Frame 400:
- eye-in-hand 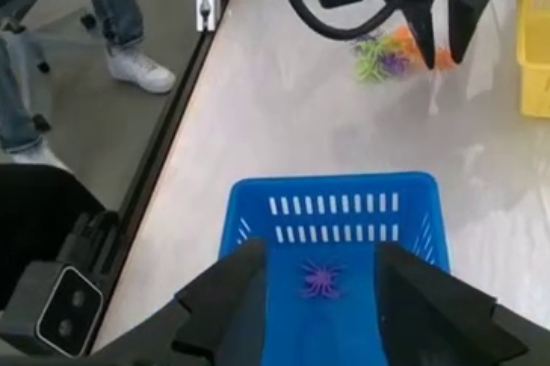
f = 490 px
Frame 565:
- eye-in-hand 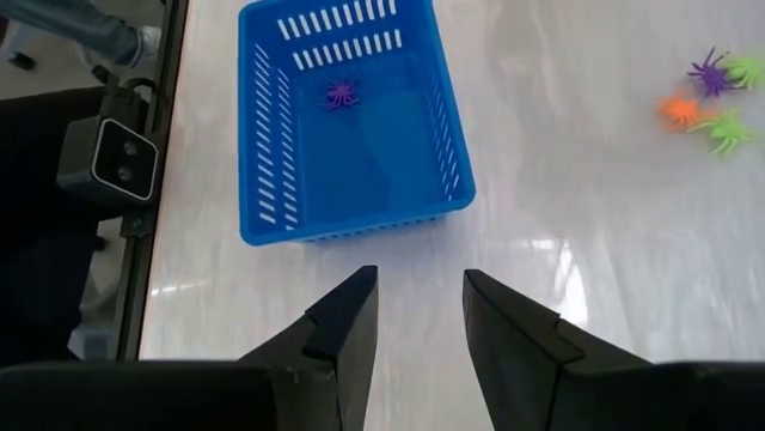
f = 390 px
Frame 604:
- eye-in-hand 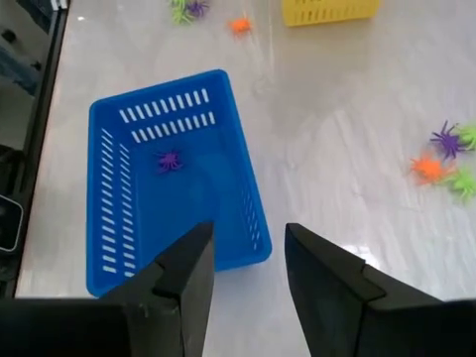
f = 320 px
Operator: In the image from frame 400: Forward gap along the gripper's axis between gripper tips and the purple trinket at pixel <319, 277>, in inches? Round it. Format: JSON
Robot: {"estimate_in": 6}
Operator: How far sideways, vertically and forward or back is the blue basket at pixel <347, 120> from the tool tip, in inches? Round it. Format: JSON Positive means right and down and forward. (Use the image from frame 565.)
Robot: {"right_in": -2, "down_in": -1, "forward_in": 7}
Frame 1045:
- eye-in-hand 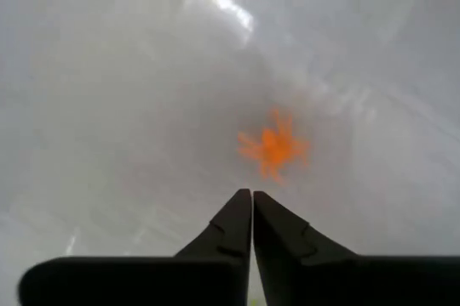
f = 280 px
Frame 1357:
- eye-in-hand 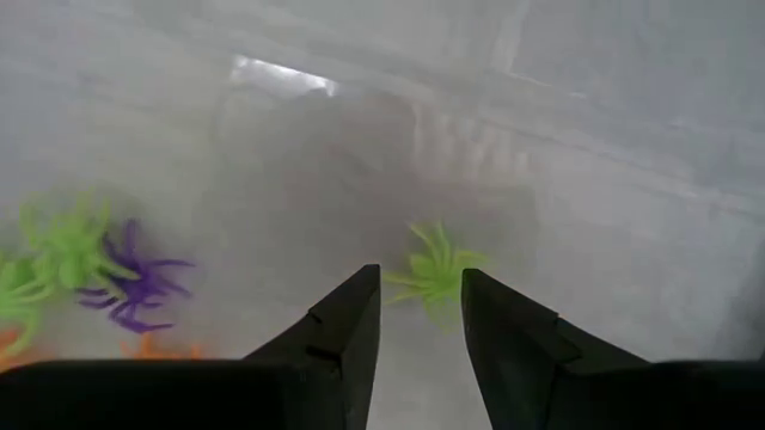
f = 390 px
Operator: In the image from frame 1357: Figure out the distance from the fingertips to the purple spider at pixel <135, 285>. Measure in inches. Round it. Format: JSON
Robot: {"estimate_in": 3}
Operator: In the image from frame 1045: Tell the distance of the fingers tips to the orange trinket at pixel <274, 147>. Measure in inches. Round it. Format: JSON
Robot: {"estimate_in": 1}
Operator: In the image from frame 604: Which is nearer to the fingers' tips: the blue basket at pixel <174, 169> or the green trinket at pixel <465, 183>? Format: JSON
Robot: {"estimate": "blue basket"}
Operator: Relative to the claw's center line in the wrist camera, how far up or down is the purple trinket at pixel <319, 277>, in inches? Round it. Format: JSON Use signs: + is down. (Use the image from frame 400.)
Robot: {"down_in": 4}
